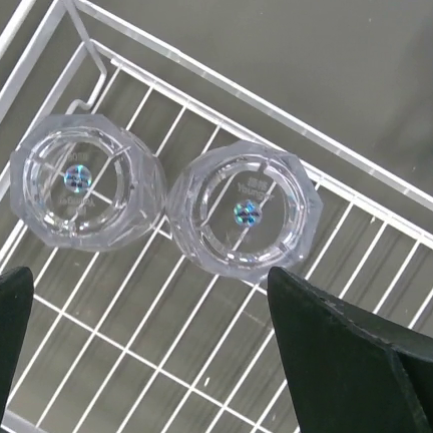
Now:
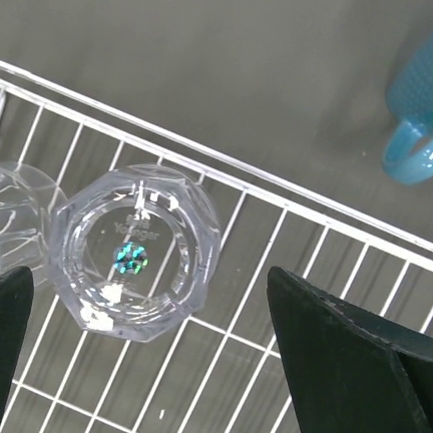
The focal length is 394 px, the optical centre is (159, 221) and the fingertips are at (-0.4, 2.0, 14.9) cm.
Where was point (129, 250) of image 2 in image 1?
[247, 206]
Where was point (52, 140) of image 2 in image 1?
[143, 120]
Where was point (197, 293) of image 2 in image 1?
[301, 247]
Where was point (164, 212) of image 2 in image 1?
[281, 179]
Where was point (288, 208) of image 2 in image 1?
[354, 202]
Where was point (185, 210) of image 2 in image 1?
[298, 180]
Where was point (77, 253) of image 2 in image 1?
[203, 204]
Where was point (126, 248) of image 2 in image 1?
[245, 204]
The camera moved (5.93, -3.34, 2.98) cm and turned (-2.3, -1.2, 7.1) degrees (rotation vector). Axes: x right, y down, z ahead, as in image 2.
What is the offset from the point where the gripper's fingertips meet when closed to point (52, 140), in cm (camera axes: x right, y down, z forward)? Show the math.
In image 1: (143, 120)
Lens distortion: small
Without the rotation = (143, 120) rotated by (2.3, 1.2, -7.1) degrees = (138, 105)
Shift in x = 138 - 52 = 86 px
Pixels from centre = 138 - 159 = -21 px
Depth = (focal length * move right - pixels from centre * move ahead) / shift = (394 * 5.93 - (-21) * 2.98) / 86 = (2336.42 - (-62.58)) / 86 = 2399 / 86 = 27.9 cm
Right of the camera = (x - centre x) * depth / focal length = (52 - 159) * 27.9 / 394 = -7.6 cm
Down from the camera = (y - centre y) * depth / focal length = (140 - 221) * 27.9 / 394 = -5.7 cm
Offset = (right, down, depth) - fingertips = (-7.6, -5.7, 27.9) - (-0.4, 2.0, 14.9) = (-7.2, -7.7, 13.0) cm
If I closed now, would that point be between the fingertips? no
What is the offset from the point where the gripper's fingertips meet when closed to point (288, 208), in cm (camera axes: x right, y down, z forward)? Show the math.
In image 1: (354, 202)
Lens distortion: small
Without the rotation = (354, 202) rotated by (2.3, 1.2, -7.1) degrees = (360, 161)
Shift in x = 360 - 288 = 72 px
Pixels from centre = 360 - 159 = 201 px
Depth = (focal length * move right - pixels from centre * move ahead) / shift = (394 * 5.93 - 201 * 2.98) / 72 = (2336.42 - 598.98) / 72 = 1737.44 / 72 = 24.1 cm
Right of the camera = (x - centre x) * depth / focal length = (288 - 159) * 24.1 / 394 = 7.9 cm
Down from the camera = (y - centre y) * depth / focal length = (208 - 221) * 24.1 / 394 = -0.8 cm
Offset = (right, down, depth) - fingertips = (7.9, -0.8, 24.1) - (-0.4, 2.0, 14.9) = (8.3, -2.8, 9.2) cm
If I closed now, would that point be between the fingertips? no
